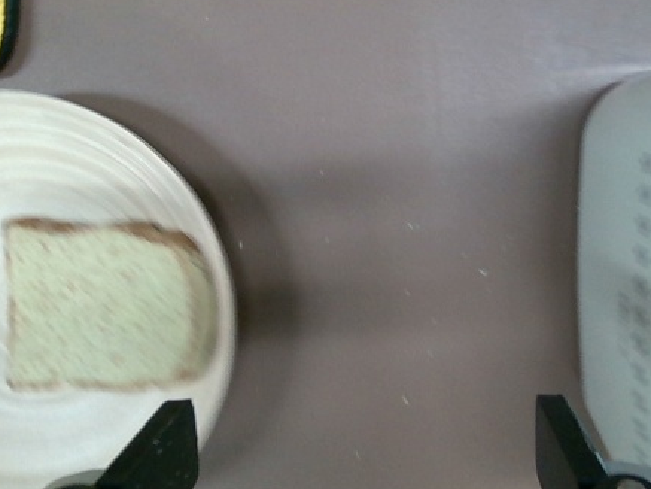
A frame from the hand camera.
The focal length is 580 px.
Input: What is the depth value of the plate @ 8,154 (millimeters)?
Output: approx. 392 mm
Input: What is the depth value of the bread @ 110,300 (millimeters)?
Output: approx. 394 mm
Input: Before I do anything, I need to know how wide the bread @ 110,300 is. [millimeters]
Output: approx. 150 mm
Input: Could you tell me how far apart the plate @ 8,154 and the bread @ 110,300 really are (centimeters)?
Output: approx. 12.3 cm
